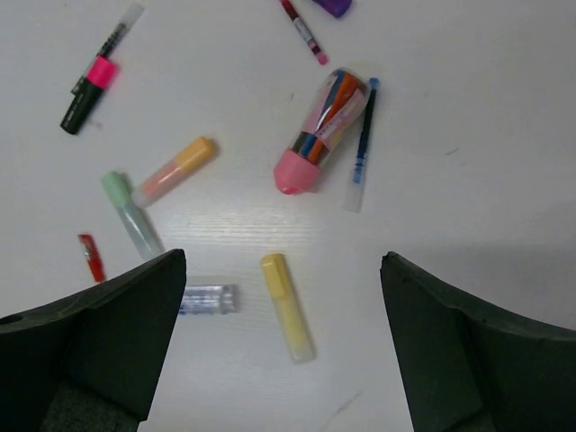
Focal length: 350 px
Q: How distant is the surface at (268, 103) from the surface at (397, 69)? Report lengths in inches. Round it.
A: roughly 6 inches
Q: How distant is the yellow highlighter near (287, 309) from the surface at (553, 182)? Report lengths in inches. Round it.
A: roughly 11 inches
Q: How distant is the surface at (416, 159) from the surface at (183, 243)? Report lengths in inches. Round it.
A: roughly 11 inches
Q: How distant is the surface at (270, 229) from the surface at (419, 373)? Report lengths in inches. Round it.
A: roughly 12 inches
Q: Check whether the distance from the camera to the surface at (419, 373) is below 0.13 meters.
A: yes
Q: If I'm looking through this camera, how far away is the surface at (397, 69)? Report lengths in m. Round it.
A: roughly 0.37 meters
